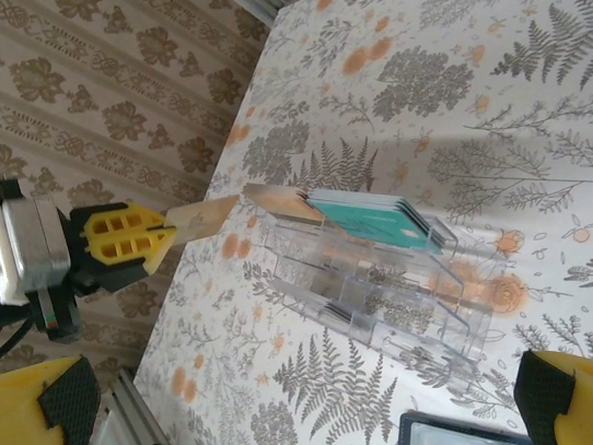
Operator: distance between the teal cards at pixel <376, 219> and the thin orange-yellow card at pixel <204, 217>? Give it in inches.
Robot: 6 inches.
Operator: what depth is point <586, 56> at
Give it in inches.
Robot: 12 inches.
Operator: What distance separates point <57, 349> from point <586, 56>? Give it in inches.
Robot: 31 inches.
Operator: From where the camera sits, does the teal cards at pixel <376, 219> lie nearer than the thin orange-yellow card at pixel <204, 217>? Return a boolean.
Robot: True
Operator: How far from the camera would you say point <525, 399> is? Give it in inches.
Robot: 4 inches.
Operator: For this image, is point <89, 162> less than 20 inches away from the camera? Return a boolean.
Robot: False
